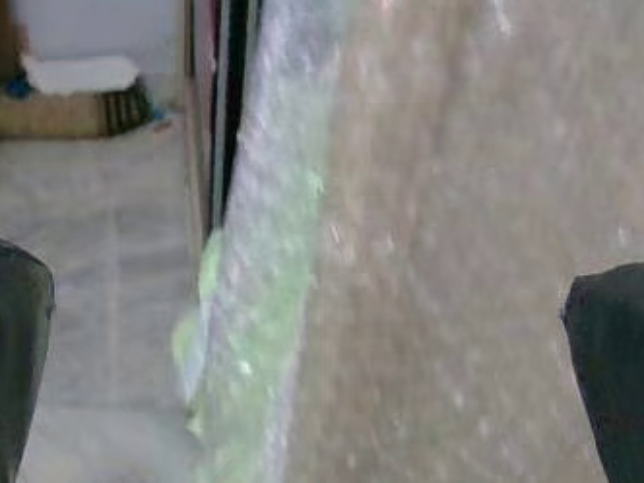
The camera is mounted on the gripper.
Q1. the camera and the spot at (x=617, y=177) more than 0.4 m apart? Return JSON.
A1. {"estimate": false}

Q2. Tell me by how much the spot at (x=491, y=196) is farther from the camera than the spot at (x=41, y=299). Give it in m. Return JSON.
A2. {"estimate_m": 0.078}

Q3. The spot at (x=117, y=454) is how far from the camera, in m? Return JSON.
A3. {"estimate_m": 1.006}

